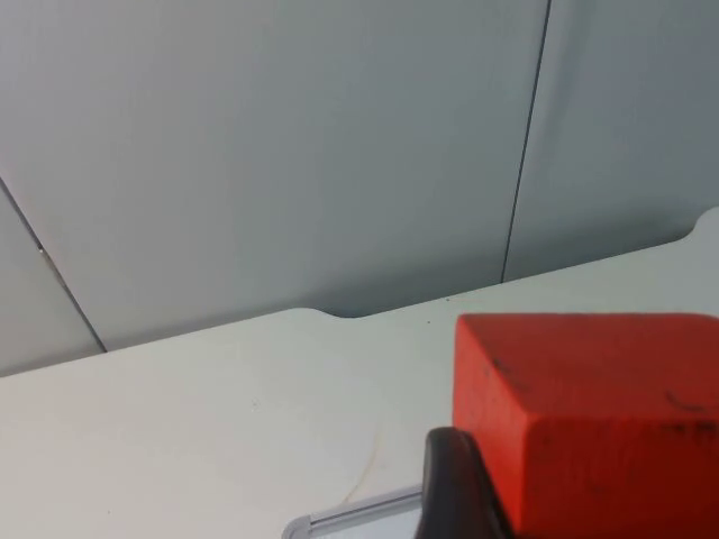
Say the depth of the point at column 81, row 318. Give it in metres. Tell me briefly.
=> Roughly 0.639 meters.
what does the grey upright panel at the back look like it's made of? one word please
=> metal
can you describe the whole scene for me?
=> a glossy red block fills the lower right corner, with a dark gripper finger beside it. behind it is an off-white surface with a light grey rimmed item at the bottom edge. smooth grey panels with thin dark seams stand across the back.
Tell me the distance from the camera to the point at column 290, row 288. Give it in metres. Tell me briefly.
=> Looks like 0.678 meters.
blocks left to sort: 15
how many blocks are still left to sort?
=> 15 blocks
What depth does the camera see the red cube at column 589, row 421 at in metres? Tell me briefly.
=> 0.081 meters or so.
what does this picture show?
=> a red block held up close to the camera by a dark gripper, over a pale surface with a grey panelled wall behind it.
